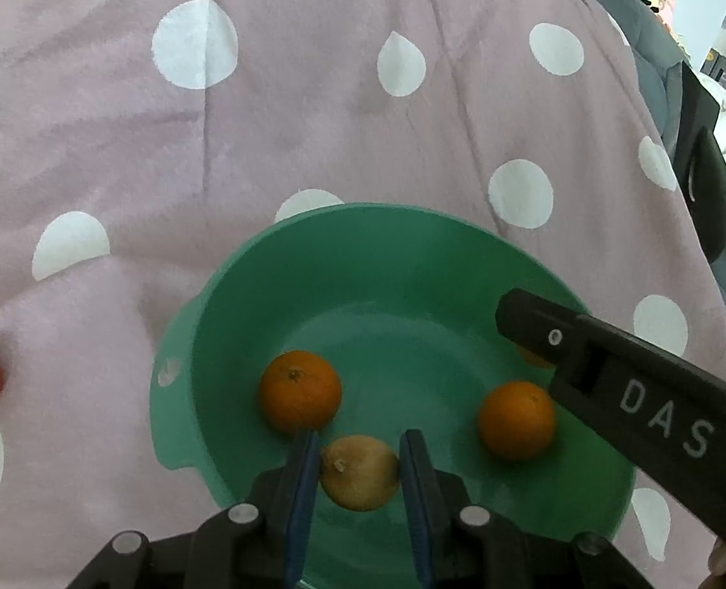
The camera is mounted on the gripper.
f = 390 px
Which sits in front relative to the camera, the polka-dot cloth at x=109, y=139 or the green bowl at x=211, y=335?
green bowl

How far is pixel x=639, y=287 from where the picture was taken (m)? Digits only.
0.313

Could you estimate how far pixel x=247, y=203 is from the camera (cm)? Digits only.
30.8

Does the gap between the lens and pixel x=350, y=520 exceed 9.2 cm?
yes

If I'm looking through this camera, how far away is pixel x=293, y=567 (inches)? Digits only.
2.6

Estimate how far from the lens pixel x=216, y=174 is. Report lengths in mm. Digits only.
288

